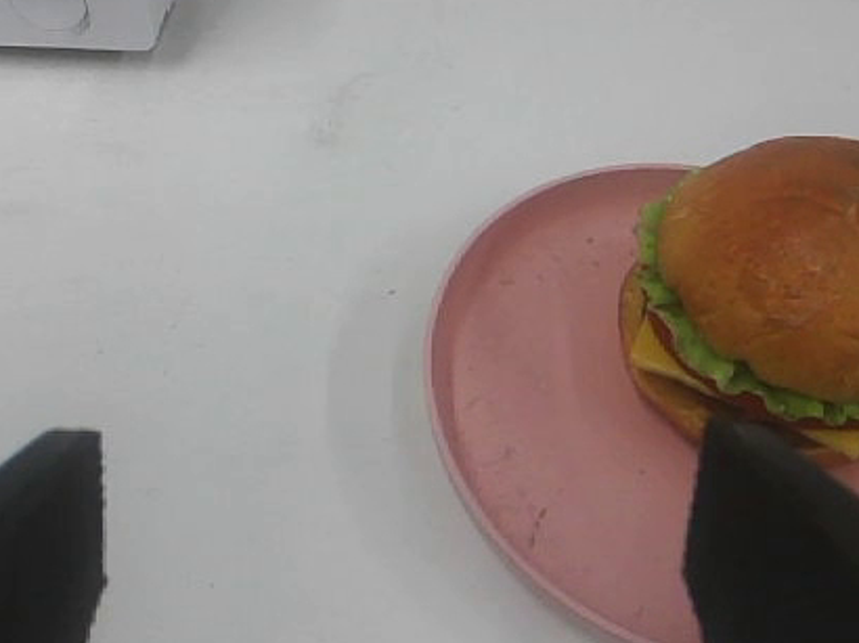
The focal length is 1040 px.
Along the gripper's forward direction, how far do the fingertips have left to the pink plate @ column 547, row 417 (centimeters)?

Projected onto the approach axis, the distance from the fingertips to the pink plate @ column 547, row 417 comes to 24 cm.

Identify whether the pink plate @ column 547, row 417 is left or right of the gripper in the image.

With respect to the fingers, the pink plate @ column 547, row 417 is located on the right.

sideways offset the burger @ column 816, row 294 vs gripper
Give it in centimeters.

Laterally, the burger @ column 816, row 294 lies away from the gripper tips by 13 cm right.

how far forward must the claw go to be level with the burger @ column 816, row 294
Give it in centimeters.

In the pointing direction, the distance still to close between the jaws and the burger @ column 816, row 294 is 19 cm.

